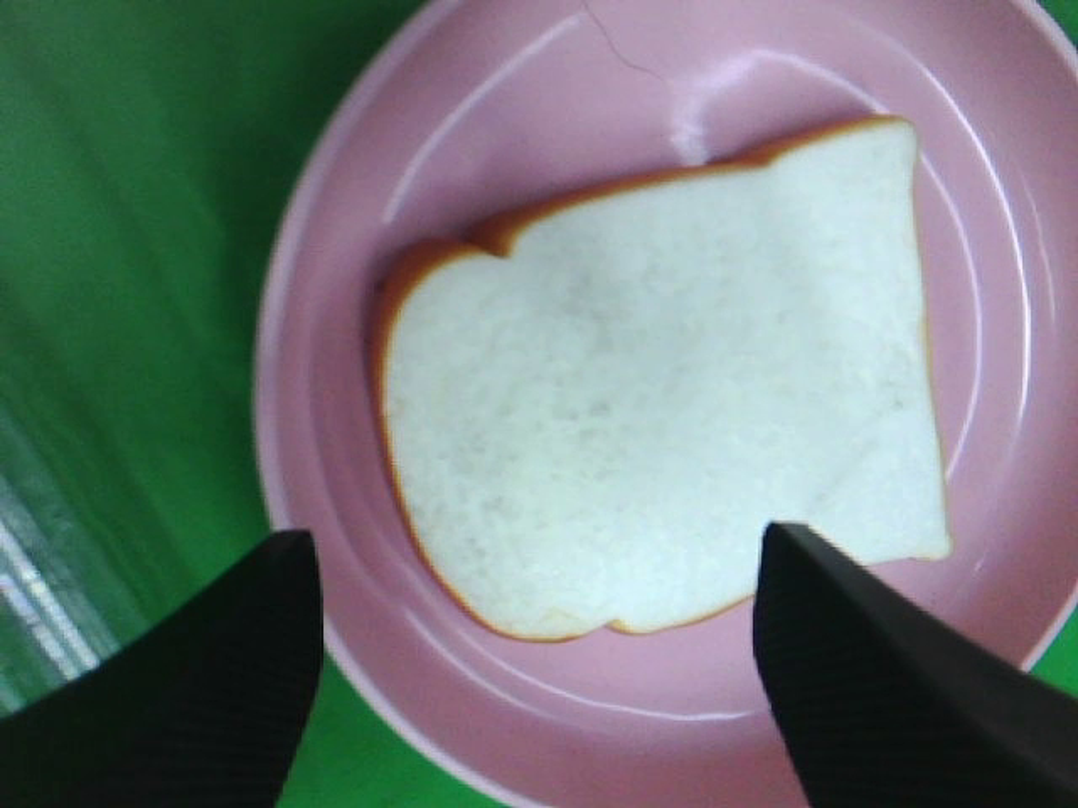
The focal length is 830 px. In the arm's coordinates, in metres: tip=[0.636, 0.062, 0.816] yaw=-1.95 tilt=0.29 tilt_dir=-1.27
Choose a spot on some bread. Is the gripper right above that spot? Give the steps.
Bread: at (652, 366)
Spot straight below the gripper: (471, 471)
Gap right in the picture ≈ 0.039 m
Gap up in the picture ≈ 0.022 m
Picture right, in the arm's axes = (cos(yaw), sin(yaw)) = (cos(-1.95), sin(-1.95)) = (-0.370, -0.929)
Picture up, in the arm's axes = (-sin(yaw), cos(yaw)) = (0.929, -0.370)
Move = gap right · picture right + gap up · picture up = 0.039 · (-0.370, -0.929) + 0.022 · (0.929, -0.370) = (0.006, -0.044) m
Goal = tip + move = (0.636, 0.062) + (0.006, -0.044) = (0.642, 0.018) m
Length of the move = √(0.006² + (-0.044)²) = 0.044 m
Lined up (within 0.02 m)? 0.044 ≥ 0.02, so no
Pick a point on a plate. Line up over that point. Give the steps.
Plate: at (499, 105)
Spot straight below the gripper: (471, 471)
Gap right in the picture ≈ 0.007 m
Gap up in the picture ≈ 0.075 m
Picture right, in the arm's axes = (cos(yaw), sin(yaw)) = (cos(-1.95), sin(-1.95)) = (-0.370, -0.929)
Picture up, in the arm's axes = (-sin(yaw), cos(yaw)) = (0.929, -0.370)
Move = gap right · picture right + gap up · picture up = 0.007 · (-0.370, -0.929) + 0.075 · (0.929, -0.370) = (0.067, -0.034) m
Goal = tip + move = (0.636, 0.062) + (0.067, -0.034) = (0.703, 0.028) m
Length of the move = √(0.067² + (-0.034)²) = 0.075 m
Lined up before moving (within 0.02 m)? 0.075 ≥ 0.02, so no
